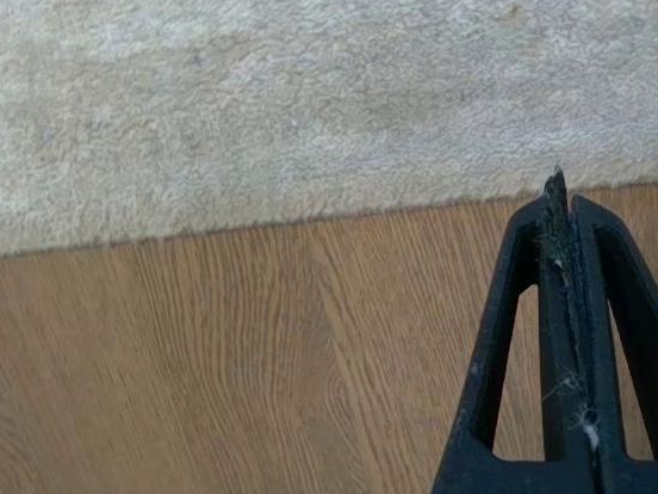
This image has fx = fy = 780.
Give me the depth of the surface at (106, 334). -> The surface at (106, 334) appears at a camera distance of 58.8 cm.
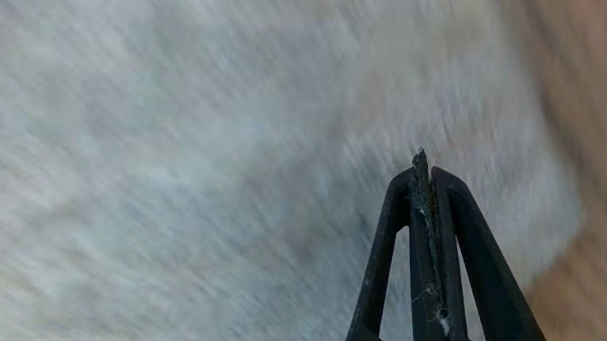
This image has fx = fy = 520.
Give me the depth of the rug at (151, 197). -> The rug at (151, 197) appears at a camera distance of 17.4 cm.
